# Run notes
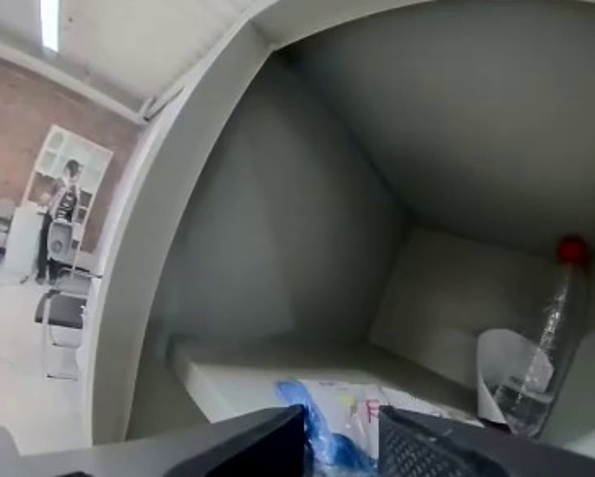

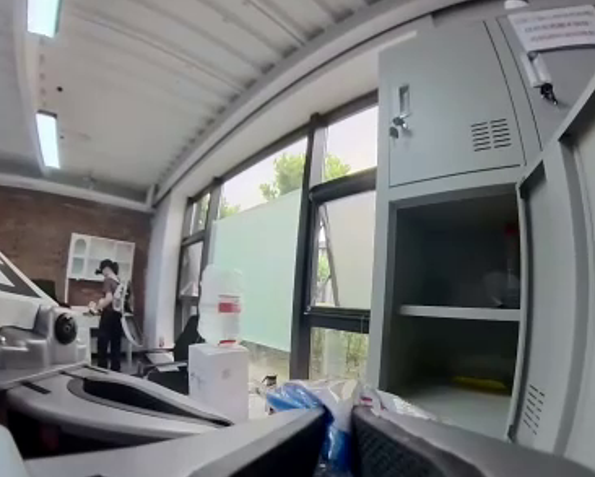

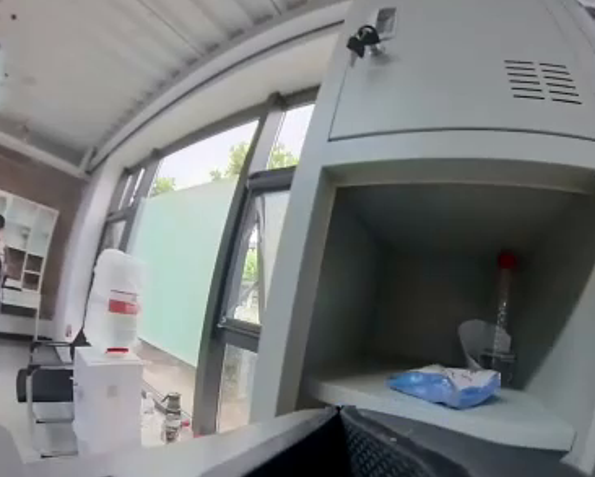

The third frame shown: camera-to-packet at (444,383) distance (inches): 6.7
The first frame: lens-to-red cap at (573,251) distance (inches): 6.7
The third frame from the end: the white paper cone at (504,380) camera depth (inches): 6.8
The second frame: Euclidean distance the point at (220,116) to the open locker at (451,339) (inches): 106.3
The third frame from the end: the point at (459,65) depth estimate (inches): 4.5
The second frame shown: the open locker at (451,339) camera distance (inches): 24.4
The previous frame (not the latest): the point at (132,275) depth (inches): 153.1
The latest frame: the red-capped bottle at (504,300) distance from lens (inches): 12.7
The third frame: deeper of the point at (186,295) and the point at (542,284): point at (186,295)
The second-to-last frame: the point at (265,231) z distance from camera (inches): 85.0
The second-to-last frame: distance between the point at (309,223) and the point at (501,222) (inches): 50.1
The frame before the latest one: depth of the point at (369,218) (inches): 57.9
